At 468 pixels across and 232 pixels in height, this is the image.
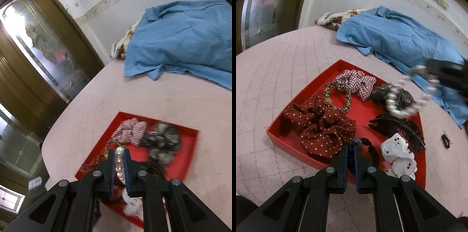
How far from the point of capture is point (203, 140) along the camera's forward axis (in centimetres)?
19.8

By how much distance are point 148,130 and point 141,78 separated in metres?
0.283

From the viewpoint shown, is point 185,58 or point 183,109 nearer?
point 183,109

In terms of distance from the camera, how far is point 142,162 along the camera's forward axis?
211 millimetres

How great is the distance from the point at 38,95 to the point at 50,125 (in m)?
0.293

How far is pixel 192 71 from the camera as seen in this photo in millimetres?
342

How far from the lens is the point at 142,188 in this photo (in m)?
0.060

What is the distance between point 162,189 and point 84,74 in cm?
113.0

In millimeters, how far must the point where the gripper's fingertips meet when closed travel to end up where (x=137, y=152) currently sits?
147

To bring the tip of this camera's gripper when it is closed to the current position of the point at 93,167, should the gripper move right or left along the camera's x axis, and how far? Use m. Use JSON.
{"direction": "left", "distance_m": 0.057}

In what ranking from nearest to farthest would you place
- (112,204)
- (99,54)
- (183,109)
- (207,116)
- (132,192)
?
(132,192) → (112,204) → (207,116) → (183,109) → (99,54)

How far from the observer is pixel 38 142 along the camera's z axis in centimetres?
80.3

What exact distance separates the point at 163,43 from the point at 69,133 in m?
0.565

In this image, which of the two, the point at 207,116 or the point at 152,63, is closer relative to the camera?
the point at 207,116

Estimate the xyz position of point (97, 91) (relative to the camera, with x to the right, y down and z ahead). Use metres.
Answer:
(-0.098, -0.133, 0.570)

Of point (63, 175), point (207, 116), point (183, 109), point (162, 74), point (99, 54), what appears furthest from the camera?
point (99, 54)

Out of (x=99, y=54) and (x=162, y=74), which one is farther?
(x=99, y=54)

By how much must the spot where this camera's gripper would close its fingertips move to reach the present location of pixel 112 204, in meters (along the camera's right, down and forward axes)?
(-0.010, 0.139, 0.049)

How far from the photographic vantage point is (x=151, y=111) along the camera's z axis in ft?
1.075

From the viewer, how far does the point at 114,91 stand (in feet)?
1.614

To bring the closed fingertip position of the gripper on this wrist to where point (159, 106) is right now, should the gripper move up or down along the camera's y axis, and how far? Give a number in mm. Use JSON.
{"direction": "up", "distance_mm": 77}

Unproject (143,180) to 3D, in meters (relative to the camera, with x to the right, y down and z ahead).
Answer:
(0.019, 0.045, 0.065)

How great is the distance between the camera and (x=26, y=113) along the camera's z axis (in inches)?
27.05

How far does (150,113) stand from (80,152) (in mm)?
260

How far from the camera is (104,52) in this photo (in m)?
1.062

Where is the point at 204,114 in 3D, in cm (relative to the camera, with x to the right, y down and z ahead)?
(24.7, -0.8, 23.4)

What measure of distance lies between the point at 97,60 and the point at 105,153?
3.475ft
